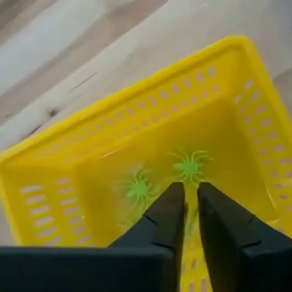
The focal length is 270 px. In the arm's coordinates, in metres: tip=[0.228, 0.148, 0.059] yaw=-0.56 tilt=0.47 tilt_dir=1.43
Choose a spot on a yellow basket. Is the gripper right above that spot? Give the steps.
Yellow basket: pixel (150, 98)
Spot straight below the gripper: (205, 186)
Error right in the picture ≈ -0.025 m
Error up in the picture ≈ 0.048 m
Picture right, in the arm's axes = (cos(yaw), sin(yaw)) = (cos(-0.56), sin(-0.56)) = (0.847, -0.531)
Picture up, in the arm's axes = (-sin(yaw), cos(yaw)) = (0.531, 0.847)
Move = error right · picture right + error up · picture up = -0.025 · (0.847, -0.531) + 0.048 · (0.531, 0.847) = (0.004, 0.054) m
Target = tip + move = (0.228, 0.148) + (0.004, 0.054) = (0.232, 0.202) m
Distance to move = √(0.004² + 0.054²) = 0.054 m
Lined up (within 0.02 m)? 0.054 ≥ 0.02, so no
